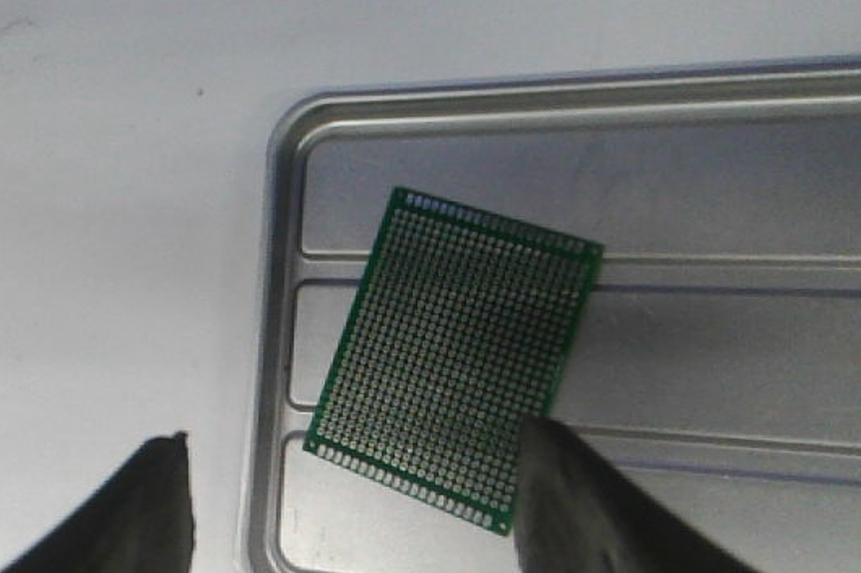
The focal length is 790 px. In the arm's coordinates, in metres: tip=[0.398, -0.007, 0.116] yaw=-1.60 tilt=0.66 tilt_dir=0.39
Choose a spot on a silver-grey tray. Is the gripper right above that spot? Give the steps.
Silver-grey tray: pixel (712, 380)
Spot straight below the gripper: (469, 470)
Offset right in the picture ≈ 0.061 m
Offset up in the picture ≈ 0.021 m
Picture right, in the arm's axes = (cos(yaw), sin(yaw)) = (cos(-1.60), sin(-1.60)) = (-0.029, -1.000)
Picture up, in the arm's axes = (-sin(yaw), cos(yaw)) = (1.000, -0.029)
Move = offset right × picture right + offset up × picture up = 0.061 × (-0.029, -1.000) + 0.021 × (1.000, -0.029) = (0.019, -0.062) m
Target = tip + move = (0.398, -0.007) + (0.019, -0.062) = (0.417, -0.069) m
Length of the move = √(0.019² + (-0.062)²) = 0.065 m
Lined up (within 0.02 m)? 0.065 ≥ 0.02, so no
